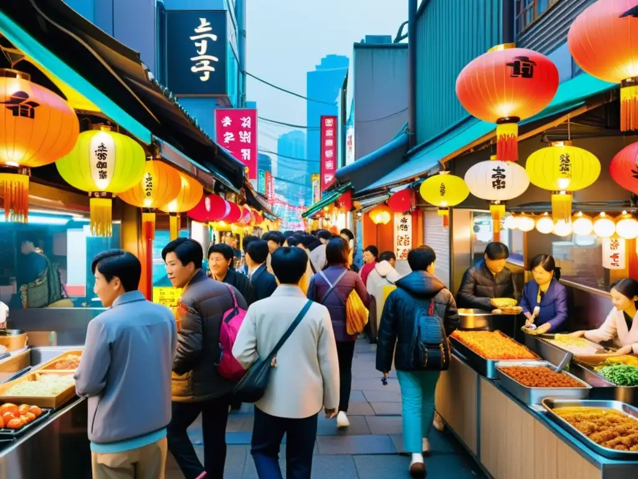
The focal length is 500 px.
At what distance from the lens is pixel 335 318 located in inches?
261

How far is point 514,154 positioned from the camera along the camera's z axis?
5145 millimetres

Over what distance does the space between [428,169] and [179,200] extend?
4.84 m

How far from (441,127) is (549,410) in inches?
468

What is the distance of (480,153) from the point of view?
36.4ft

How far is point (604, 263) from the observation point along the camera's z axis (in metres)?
10.2

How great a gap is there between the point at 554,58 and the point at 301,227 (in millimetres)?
69283

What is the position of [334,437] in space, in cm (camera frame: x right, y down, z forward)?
(20, 261, 660)

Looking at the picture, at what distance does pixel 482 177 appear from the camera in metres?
6.88

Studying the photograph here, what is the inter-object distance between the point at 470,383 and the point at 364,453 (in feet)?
5.04

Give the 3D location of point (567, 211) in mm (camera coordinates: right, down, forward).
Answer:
(2917, -325, 5855)

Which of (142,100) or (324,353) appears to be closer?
(324,353)

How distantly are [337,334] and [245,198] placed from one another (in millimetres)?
8208

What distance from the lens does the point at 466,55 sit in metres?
12.6

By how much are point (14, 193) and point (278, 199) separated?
56.9 meters

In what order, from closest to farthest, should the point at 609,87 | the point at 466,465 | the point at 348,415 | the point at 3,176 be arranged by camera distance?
the point at 3,176, the point at 609,87, the point at 466,465, the point at 348,415

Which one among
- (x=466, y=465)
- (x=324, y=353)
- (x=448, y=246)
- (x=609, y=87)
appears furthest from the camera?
(x=448, y=246)

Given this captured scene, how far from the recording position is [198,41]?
48.8 ft

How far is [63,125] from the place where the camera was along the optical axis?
11.2ft

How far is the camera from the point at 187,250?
452cm

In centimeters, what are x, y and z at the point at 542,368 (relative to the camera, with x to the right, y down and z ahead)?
(240, 139, 536)

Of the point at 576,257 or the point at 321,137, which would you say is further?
the point at 321,137
